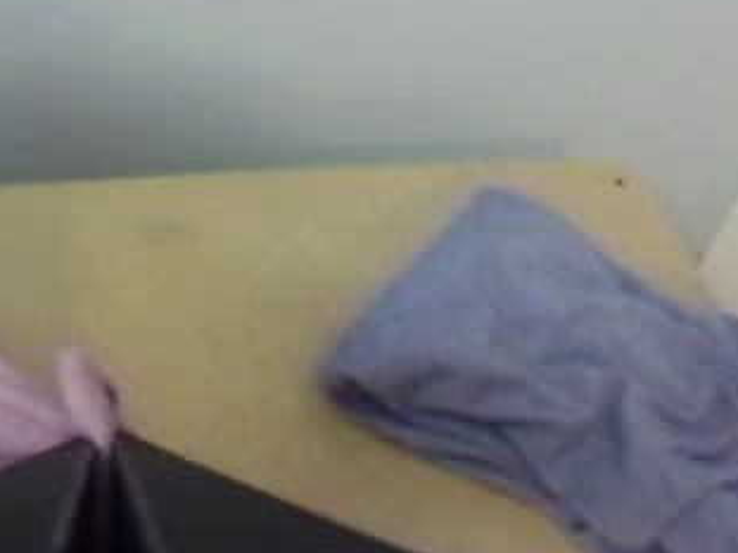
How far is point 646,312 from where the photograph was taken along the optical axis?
1.237 feet

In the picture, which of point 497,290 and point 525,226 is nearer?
point 497,290

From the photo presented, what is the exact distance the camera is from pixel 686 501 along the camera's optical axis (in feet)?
1.01

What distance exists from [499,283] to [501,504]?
0.09 metres

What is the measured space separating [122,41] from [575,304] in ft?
0.88

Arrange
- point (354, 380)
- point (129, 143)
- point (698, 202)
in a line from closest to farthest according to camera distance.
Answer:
point (354, 380) → point (129, 143) → point (698, 202)

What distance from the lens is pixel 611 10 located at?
1.728ft

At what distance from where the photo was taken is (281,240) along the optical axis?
0.41 meters

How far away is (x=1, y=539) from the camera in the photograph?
0.188 feet

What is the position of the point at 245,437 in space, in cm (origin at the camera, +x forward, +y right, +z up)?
(33.4, -5.0, -6.7)

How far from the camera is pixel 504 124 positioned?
0.57 metres

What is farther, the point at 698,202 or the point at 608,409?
the point at 698,202

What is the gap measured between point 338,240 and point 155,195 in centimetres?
9.9

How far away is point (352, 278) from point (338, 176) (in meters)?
0.07

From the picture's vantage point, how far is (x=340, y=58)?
475 millimetres

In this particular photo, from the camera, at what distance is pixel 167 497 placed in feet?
0.23

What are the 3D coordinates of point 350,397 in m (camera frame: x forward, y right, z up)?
(0.340, -0.007, -0.050)

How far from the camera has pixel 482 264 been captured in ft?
1.19

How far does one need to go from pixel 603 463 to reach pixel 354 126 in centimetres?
28.0

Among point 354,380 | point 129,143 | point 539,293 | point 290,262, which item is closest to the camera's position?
point 354,380

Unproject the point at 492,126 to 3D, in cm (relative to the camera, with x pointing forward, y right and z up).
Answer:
(56.5, 9.0, 10.2)

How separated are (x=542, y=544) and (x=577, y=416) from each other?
5.7 centimetres
